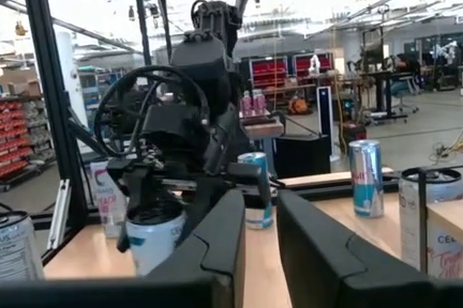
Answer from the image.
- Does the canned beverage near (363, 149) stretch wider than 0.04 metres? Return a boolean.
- True
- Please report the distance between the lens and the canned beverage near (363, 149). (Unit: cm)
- ~60.6 centimetres
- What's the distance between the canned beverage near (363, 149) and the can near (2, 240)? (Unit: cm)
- ~53.7 centimetres
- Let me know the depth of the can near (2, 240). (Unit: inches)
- ~13.4 inches
